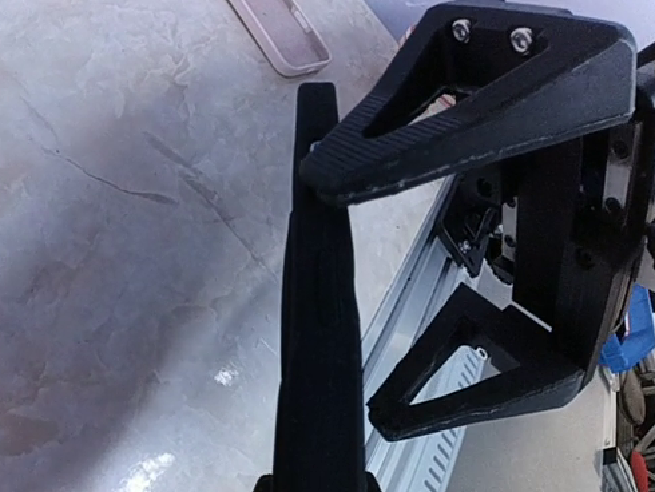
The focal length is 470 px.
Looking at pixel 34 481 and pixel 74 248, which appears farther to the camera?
pixel 74 248

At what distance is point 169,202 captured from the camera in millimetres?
241

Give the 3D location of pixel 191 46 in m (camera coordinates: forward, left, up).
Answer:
(0.298, 0.093, 0.139)

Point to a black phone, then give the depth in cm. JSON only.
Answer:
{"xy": [320, 337], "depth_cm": 7.6}

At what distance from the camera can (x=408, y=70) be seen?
4.55 inches

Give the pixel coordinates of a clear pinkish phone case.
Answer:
(259, 10)

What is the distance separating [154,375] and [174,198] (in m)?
0.096

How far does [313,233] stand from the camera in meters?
0.093

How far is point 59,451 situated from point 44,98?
172 millimetres

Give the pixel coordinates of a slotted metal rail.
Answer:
(433, 391)

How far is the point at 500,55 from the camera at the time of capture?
0.111 m

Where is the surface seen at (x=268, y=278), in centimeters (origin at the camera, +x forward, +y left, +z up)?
(27.2, 3.4, -1.9)

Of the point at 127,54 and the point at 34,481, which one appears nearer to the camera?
the point at 34,481

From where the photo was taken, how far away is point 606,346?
2.178 feet

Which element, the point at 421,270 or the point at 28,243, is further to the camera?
the point at 421,270

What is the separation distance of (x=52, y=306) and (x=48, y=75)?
127 millimetres

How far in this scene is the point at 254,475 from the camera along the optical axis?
215 mm

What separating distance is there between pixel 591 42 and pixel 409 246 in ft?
1.022

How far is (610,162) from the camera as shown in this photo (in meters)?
0.123

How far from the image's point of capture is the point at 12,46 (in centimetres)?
19.9
